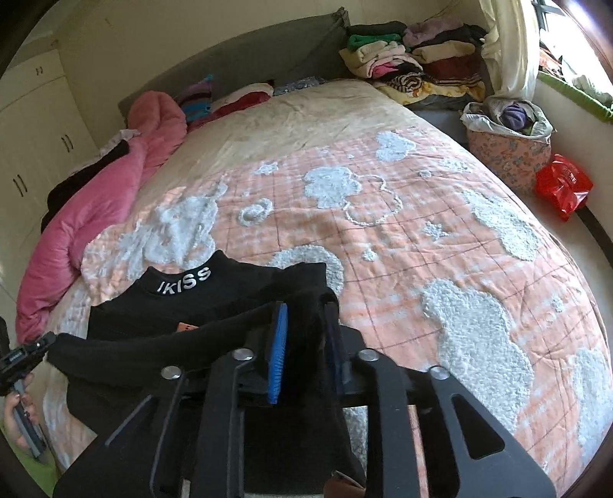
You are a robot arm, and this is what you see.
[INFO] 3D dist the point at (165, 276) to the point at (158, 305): 5 cm.
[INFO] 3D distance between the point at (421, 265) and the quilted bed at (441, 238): 5 cm.
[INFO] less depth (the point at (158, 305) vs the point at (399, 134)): The point at (158, 305).
